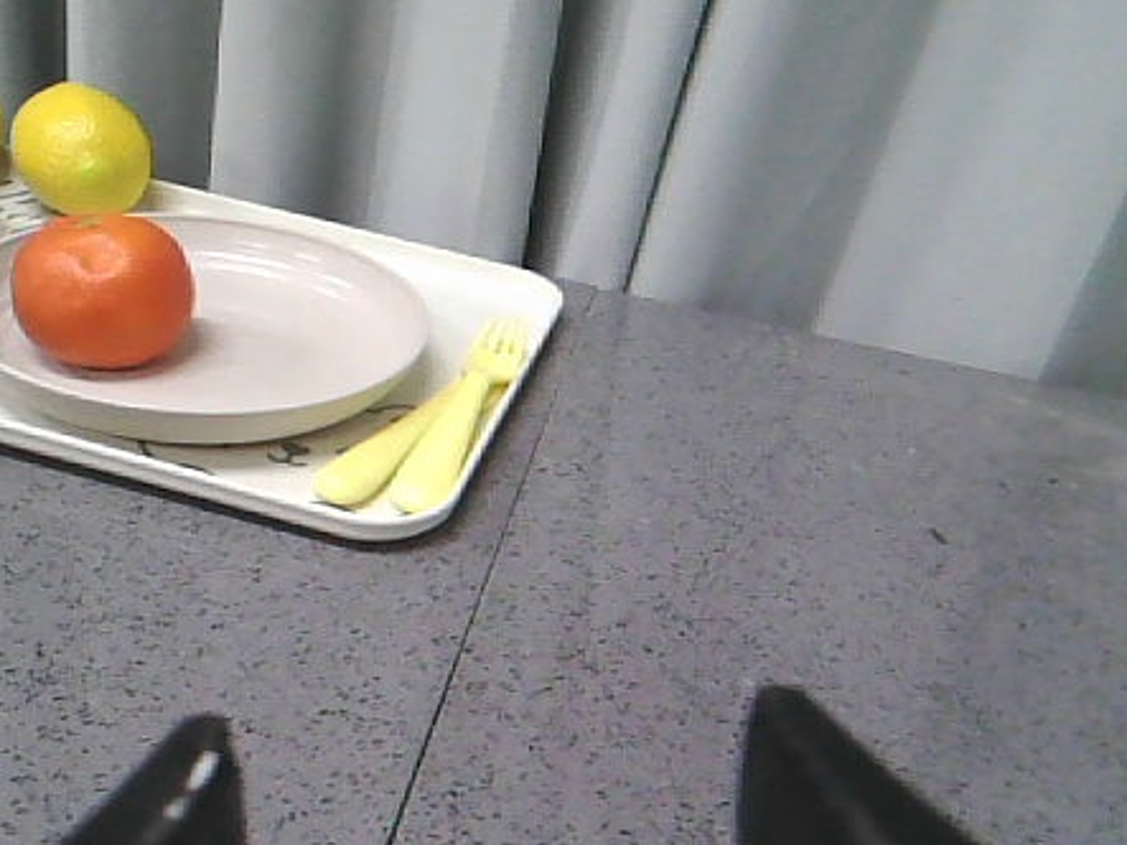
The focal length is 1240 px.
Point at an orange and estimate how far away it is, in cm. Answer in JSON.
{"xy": [100, 278], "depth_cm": 49.5}
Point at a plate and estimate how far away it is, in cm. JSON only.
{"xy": [304, 334], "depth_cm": 58.6}
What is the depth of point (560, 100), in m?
0.673
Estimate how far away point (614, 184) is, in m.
0.675
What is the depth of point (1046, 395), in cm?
65.0
